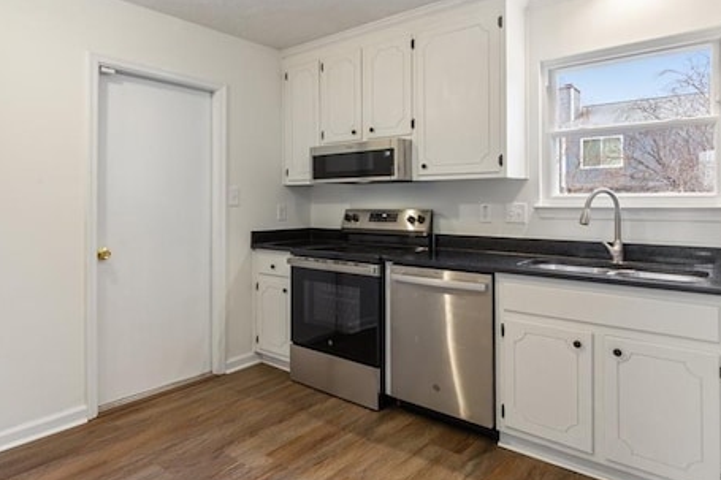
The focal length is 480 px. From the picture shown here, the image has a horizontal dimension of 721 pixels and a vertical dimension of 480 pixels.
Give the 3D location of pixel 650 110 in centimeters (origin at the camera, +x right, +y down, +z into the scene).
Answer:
(153, -70, 260)

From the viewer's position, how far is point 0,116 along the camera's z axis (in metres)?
2.26

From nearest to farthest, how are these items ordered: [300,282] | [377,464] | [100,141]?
[377,464] → [100,141] → [300,282]

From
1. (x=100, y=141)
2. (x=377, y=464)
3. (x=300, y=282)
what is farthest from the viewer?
(x=300, y=282)

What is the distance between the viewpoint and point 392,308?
2796mm

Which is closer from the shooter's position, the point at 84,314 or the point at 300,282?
the point at 84,314

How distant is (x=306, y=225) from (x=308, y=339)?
1.11 m

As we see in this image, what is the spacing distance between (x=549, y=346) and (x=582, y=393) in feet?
0.75

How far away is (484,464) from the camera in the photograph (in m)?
2.32

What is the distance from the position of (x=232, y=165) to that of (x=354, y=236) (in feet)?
3.35

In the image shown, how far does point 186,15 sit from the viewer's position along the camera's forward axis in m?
2.93

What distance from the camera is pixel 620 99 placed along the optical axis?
268cm

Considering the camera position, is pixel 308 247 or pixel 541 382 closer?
pixel 541 382

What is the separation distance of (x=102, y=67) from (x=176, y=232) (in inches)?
43.0

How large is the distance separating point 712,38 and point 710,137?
1.56 feet

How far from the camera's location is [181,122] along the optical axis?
311 cm

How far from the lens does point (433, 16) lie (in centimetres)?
286

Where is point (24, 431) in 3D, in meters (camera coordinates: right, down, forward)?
(-1.69, 0.96, 2.44)

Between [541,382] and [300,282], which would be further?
[300,282]

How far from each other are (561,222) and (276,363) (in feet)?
7.06

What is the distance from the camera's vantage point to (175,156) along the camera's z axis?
309cm

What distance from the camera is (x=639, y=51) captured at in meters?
2.56

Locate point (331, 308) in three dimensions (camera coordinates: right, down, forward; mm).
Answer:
(-184, 418, 3059)
